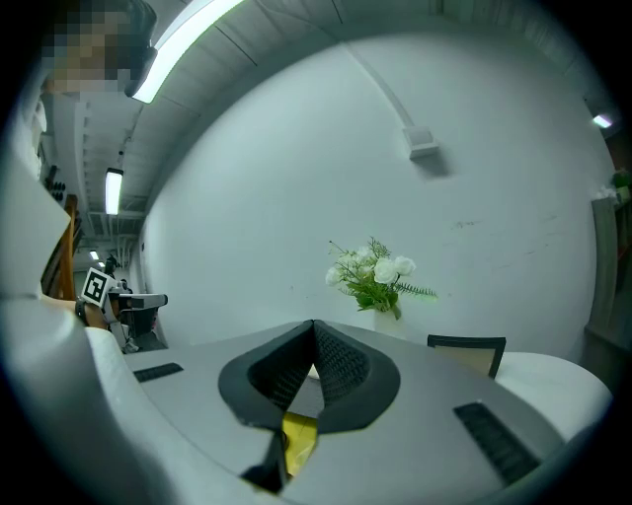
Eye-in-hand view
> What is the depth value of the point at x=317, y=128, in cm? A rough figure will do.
48 centimetres
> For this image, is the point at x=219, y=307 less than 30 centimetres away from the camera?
no
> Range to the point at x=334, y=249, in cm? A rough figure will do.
47 centimetres
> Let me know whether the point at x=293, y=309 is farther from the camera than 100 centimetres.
no
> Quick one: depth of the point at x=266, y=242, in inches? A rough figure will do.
23 inches
